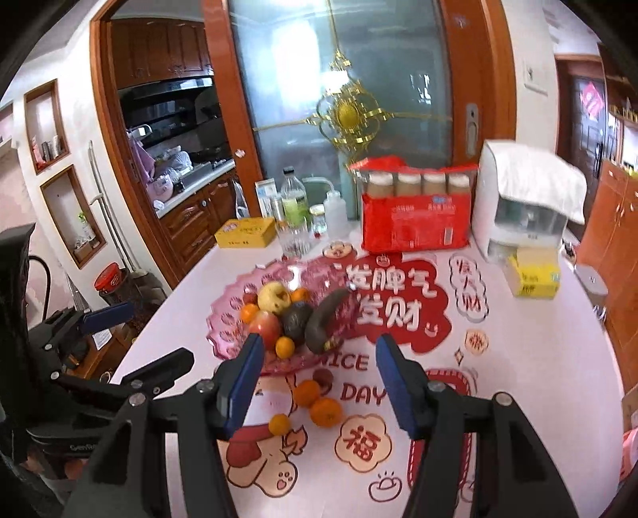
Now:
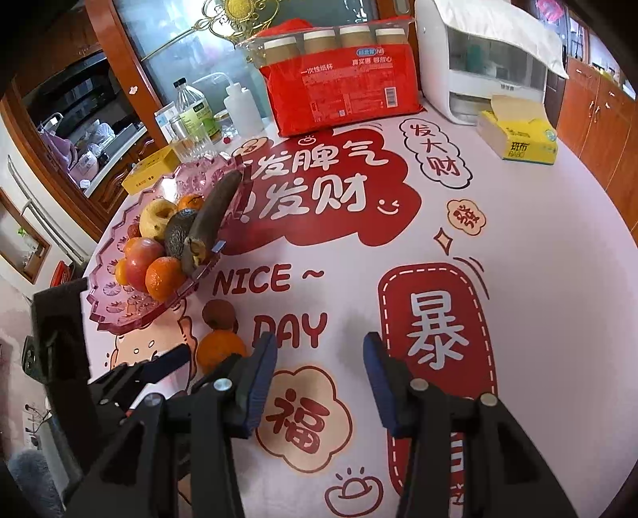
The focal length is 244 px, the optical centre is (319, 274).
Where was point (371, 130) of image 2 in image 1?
[428, 263]
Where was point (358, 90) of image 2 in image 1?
[427, 228]
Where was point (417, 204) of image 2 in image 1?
[448, 330]
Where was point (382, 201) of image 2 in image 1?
[428, 325]
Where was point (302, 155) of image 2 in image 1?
[379, 275]
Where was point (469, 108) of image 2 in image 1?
[501, 250]
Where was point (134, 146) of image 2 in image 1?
[208, 185]
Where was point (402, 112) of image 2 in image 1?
[453, 247]
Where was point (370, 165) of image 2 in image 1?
[425, 296]
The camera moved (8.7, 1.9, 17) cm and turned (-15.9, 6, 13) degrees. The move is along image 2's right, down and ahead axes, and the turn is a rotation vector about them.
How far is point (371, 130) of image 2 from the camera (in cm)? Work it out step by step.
Same point in image 1: (428, 263)
Lens distortion: too large to triangulate
Estimated depth ≈ 36.8 cm
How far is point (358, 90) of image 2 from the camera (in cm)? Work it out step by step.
Same point in image 1: (427, 228)
Lens distortion: too large to triangulate
Estimated depth ≈ 33.3 cm
